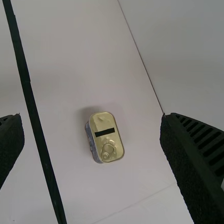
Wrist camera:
Q1. Give me the longest visible dimension of the SPAM tin near (105, 137). Report lengths in centimetres. Return JSON.
A1. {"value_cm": 10.0}

Q2. How wide should I open the fingers to get around the SPAM tin near (105, 137)? Report lengths in centimetres. Return JSON.
A2. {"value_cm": 6.3}

Q3. What's the distance to the SPAM tin near (105, 137) from the camera position? Report lengths in centimetres. Return JSON.
A3. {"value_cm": 39.8}

